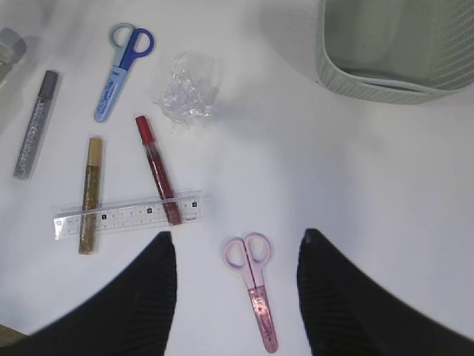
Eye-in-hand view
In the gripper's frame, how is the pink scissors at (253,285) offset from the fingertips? right: 23 millimetres / down: 209 millimetres / forward: 203 millimetres
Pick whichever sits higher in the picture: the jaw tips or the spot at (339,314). the jaw tips
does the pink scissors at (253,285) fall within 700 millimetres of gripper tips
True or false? true
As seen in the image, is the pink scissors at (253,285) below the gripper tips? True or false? true
